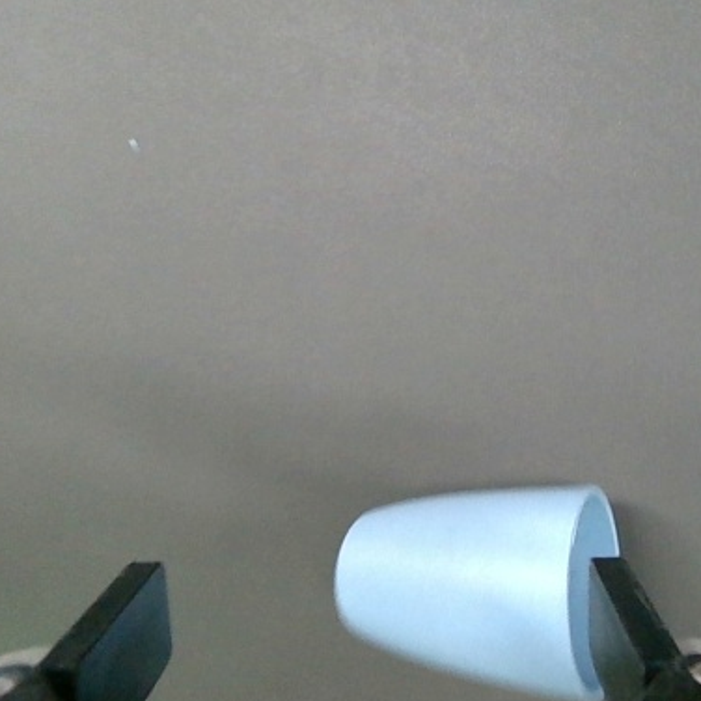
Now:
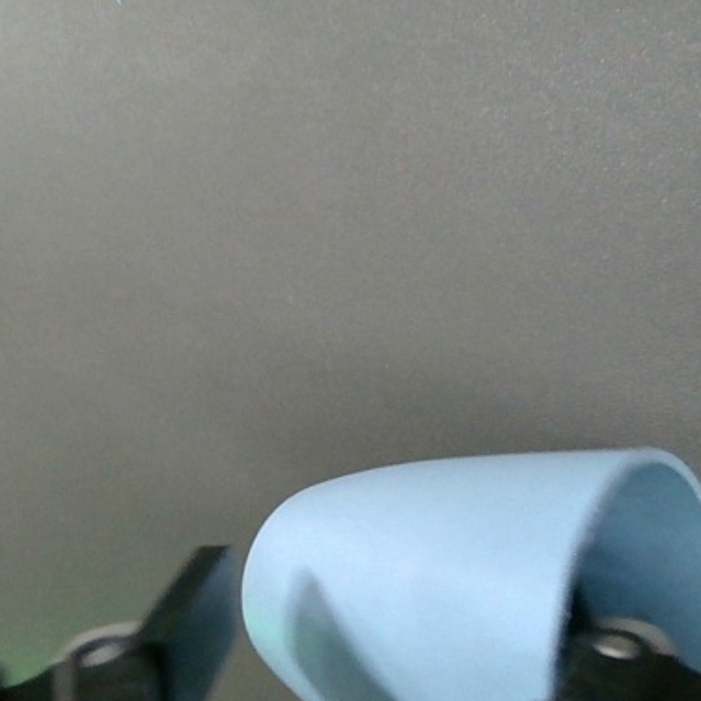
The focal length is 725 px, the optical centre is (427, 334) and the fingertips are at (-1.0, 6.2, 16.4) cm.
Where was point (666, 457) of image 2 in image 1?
[595, 490]
